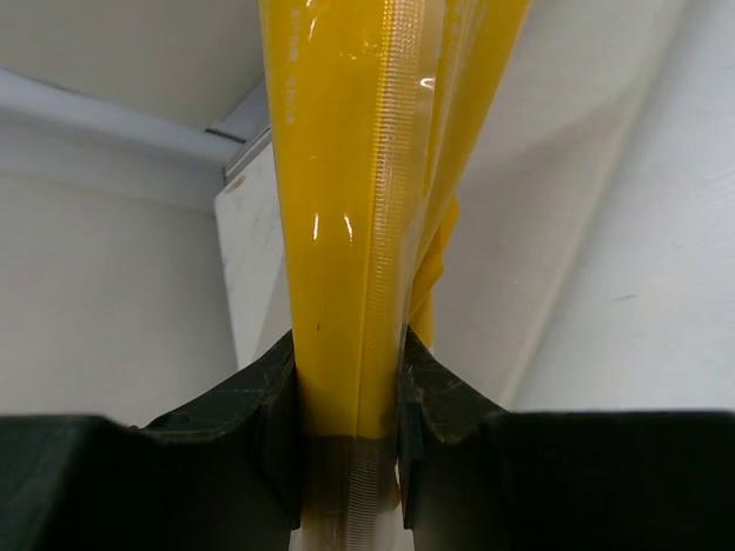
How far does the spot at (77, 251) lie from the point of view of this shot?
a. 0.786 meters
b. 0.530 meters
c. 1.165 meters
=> b
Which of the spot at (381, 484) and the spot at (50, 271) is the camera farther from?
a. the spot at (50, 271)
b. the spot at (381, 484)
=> a
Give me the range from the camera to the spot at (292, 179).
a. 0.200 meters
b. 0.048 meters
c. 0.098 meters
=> c
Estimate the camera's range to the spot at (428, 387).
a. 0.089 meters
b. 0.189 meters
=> a
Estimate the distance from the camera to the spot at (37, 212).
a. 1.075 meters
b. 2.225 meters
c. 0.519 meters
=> c
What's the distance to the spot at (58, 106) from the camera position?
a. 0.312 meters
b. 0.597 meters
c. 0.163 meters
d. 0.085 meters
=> b
